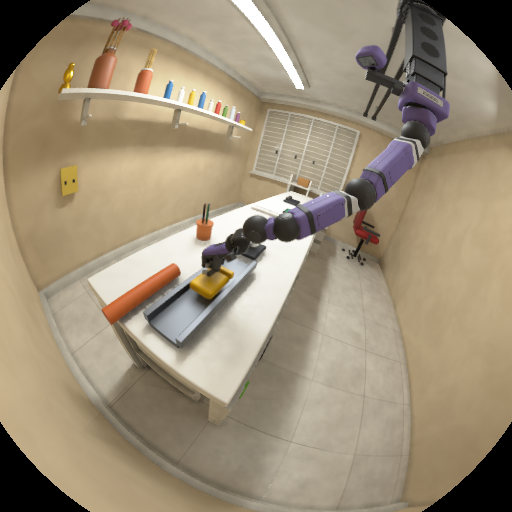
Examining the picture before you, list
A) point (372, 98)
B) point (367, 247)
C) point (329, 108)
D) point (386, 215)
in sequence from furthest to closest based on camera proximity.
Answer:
1. point (367, 247)
2. point (386, 215)
3. point (329, 108)
4. point (372, 98)

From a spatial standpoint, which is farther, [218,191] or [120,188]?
[218,191]

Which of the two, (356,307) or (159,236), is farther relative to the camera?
(159,236)

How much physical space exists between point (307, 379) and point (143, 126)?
8.865 feet

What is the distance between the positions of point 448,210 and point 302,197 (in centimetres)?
223.7

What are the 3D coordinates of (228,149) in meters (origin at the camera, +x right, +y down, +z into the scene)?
(-0.482, -1.865, 2.825)

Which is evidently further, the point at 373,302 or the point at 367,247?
the point at 367,247

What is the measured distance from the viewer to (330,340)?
1450 mm

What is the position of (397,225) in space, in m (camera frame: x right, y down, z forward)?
(2.786, -0.601, 2.839)

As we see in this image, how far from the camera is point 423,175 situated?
2.038 metres

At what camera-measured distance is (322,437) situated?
2.305 ft

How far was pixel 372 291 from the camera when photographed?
90.72 inches

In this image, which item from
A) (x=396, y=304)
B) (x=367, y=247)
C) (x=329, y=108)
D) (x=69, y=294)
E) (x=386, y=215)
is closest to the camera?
(x=69, y=294)

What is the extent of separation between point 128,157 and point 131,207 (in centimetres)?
56.5

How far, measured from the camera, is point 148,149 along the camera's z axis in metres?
1.516

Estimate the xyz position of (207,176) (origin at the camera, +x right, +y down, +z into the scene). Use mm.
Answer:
(-778, -1275, 2691)

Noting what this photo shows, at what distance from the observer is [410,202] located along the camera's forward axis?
2460mm

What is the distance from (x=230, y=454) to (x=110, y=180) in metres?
2.327

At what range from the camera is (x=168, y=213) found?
2277 millimetres

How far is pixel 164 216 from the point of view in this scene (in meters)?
2.230

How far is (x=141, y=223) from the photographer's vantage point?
6.247 feet

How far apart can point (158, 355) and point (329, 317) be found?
170.1cm

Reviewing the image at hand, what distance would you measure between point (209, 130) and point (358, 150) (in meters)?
2.609
